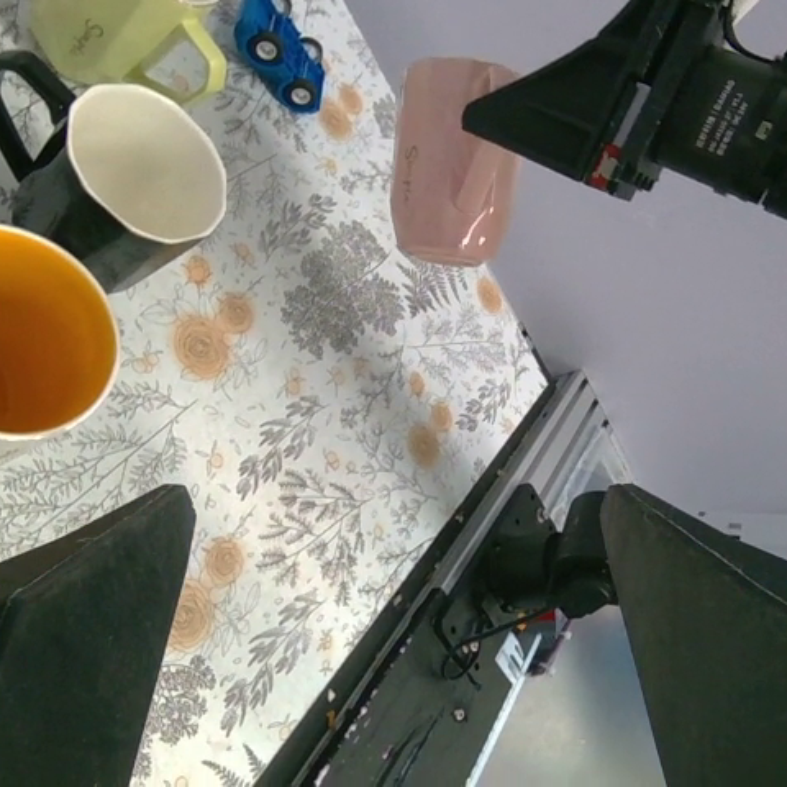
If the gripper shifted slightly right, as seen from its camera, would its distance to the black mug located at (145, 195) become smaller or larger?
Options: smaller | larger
larger
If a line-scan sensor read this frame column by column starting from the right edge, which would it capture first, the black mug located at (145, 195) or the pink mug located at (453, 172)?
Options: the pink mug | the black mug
the pink mug
